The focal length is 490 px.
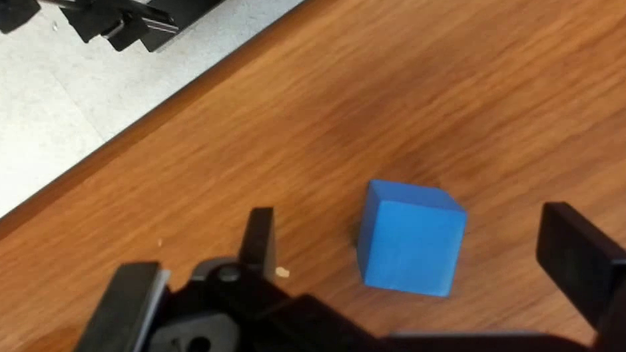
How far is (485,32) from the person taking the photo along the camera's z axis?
0.555ft

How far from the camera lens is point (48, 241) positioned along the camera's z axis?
0.19 metres

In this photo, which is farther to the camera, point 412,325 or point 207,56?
point 207,56

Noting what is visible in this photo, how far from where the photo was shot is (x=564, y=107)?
0.18 meters

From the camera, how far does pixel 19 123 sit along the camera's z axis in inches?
39.00

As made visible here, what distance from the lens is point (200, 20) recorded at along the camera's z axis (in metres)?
0.91

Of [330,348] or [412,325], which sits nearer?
[330,348]

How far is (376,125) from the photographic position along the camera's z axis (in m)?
0.18

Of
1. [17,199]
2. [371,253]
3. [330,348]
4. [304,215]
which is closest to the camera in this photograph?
[330,348]

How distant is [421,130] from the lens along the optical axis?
0.18 metres

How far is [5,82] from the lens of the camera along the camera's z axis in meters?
0.97

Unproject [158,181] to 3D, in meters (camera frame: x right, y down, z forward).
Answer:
(-0.058, 0.002, 0.187)

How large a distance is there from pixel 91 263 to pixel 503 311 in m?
0.17

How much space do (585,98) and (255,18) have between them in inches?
31.51

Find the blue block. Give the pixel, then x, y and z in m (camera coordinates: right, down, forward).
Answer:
(412, 247), at (0.033, 0.024, 0.162)

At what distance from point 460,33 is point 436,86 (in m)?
0.02

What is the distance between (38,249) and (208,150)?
0.08m

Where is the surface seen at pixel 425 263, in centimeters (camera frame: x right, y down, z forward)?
(3.8, 2.9, 16.3)
